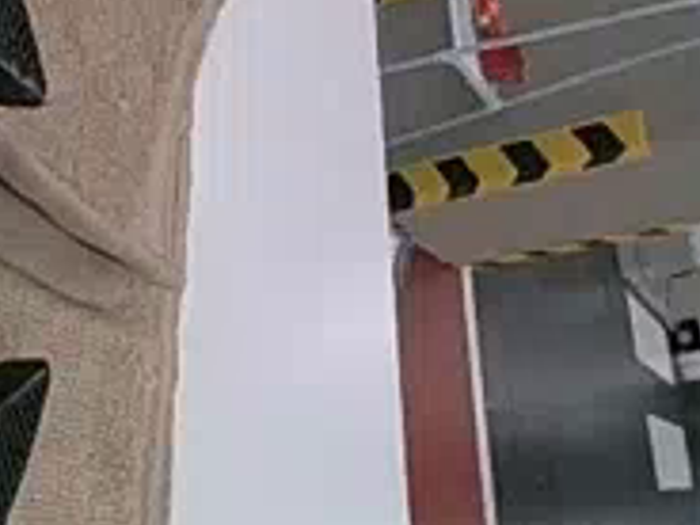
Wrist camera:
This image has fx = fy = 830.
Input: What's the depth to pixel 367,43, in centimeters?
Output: The camera is 49cm from pixel 367,43.
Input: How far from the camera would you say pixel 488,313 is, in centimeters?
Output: Roughly 337cm.
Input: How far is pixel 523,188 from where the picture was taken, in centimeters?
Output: That's 226cm.
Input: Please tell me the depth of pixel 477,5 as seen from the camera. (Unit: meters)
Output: It's roughly 1.99m from the lens.
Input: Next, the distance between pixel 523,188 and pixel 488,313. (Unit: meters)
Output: About 1.19m, straight-line.
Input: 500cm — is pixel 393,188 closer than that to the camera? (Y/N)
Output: Y.
